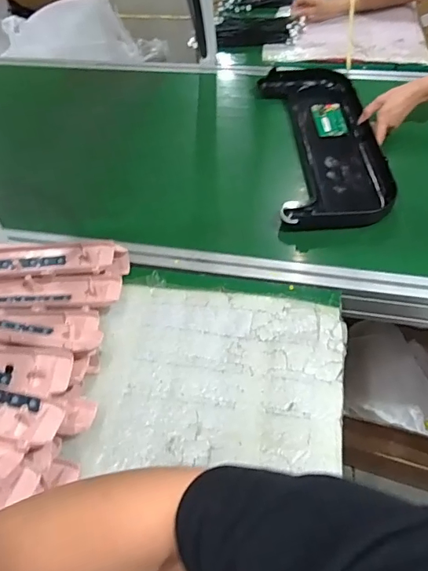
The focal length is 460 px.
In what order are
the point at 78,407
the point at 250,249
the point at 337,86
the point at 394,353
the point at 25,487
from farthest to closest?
the point at 394,353 > the point at 337,86 > the point at 250,249 > the point at 78,407 > the point at 25,487

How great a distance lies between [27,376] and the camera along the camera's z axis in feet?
1.923

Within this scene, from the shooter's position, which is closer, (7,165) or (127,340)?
(127,340)

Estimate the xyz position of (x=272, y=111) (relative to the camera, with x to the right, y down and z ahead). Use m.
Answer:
(0.135, -0.405, 1.044)

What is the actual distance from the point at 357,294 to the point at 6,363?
53.0 cm

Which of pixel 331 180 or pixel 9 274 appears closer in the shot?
pixel 9 274

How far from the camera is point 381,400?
3.825 feet

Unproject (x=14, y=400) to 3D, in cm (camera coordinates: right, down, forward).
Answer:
(-22.1, 12.5, 52.7)

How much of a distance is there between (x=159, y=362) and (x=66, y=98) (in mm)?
948

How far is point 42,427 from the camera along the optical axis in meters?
0.514

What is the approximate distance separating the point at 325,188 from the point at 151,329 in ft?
1.414

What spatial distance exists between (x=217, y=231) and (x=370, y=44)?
0.690m

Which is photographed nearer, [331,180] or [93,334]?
[93,334]

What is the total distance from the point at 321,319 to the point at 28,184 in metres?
1.033

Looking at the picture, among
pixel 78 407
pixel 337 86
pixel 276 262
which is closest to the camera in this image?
pixel 78 407

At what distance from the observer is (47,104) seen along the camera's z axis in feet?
4.167

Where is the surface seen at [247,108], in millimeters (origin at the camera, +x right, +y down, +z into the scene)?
(81, -425, 1076)

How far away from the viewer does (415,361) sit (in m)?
1.165

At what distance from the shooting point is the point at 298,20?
3.920 ft

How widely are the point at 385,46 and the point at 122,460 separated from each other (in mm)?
1138

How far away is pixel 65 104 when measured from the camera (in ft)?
4.203

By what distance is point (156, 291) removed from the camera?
744mm

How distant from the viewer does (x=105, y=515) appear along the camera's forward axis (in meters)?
0.315
